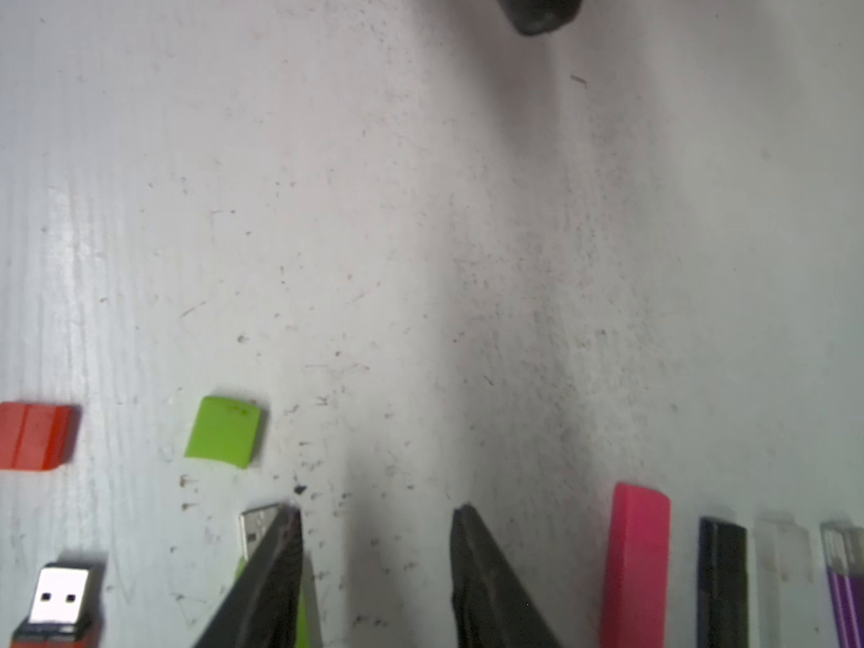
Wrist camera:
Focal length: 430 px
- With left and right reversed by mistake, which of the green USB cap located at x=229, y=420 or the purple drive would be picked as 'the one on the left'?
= the purple drive
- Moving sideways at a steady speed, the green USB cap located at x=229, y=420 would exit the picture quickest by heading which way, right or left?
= left
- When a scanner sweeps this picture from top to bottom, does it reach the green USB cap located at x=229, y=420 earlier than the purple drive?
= yes
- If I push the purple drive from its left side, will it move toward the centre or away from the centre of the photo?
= away from the centre
